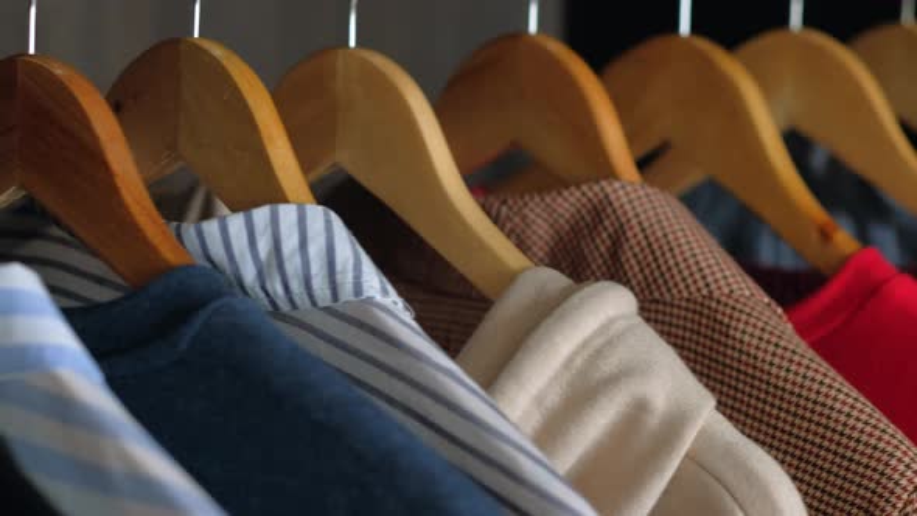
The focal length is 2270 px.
Question: What's the distance to the wooden hanger located at [718, 139] from the camera position in mm?
Answer: 1106

